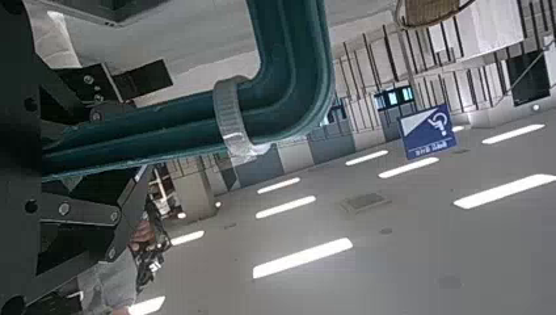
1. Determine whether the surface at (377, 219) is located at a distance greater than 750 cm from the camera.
no
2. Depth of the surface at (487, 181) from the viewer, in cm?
approximately 381.3 cm
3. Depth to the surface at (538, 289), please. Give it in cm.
approximately 197.8 cm
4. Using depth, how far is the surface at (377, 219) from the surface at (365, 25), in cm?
approximately 270.4 cm
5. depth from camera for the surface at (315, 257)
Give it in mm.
approximately 3428 mm
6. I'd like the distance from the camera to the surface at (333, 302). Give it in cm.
approximately 256.8 cm
